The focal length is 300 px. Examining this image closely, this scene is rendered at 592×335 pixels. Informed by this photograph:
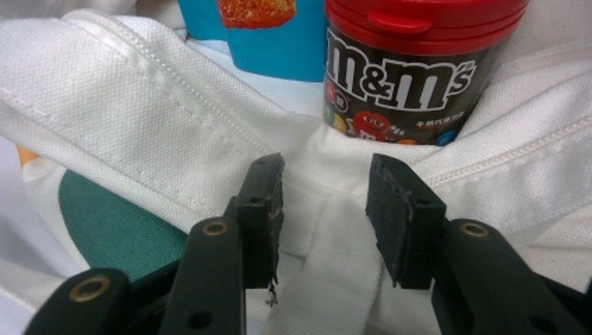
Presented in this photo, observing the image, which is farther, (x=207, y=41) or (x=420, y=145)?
(x=207, y=41)

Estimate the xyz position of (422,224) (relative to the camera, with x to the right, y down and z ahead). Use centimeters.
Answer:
(2.7, 1.2, 6.5)

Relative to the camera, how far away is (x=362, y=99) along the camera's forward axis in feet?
0.358

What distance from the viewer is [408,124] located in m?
0.111

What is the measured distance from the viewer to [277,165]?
3.31 inches

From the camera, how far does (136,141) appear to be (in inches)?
3.38

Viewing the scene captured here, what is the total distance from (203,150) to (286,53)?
0.306ft

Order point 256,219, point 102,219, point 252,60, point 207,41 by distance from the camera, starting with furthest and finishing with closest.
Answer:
point 207,41 > point 252,60 > point 102,219 > point 256,219

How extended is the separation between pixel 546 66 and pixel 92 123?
0.485ft

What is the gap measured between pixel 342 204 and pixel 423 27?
63 millimetres

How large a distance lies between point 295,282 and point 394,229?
0.045m

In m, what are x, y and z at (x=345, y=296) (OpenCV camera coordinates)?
(0.016, 0.042, 0.097)

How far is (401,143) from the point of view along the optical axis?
0.120m

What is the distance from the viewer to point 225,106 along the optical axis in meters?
0.097

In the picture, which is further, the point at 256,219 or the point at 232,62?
the point at 232,62

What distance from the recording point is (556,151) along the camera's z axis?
86 millimetres

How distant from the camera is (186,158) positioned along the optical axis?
3.70 inches

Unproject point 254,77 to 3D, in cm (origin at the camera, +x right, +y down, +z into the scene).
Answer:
(-2.4, -5.4, 18.2)

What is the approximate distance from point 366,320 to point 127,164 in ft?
0.281

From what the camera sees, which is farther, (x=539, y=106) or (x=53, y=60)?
(x=539, y=106)

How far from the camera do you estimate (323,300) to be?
9.7 cm

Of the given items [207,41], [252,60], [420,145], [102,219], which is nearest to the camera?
[102,219]
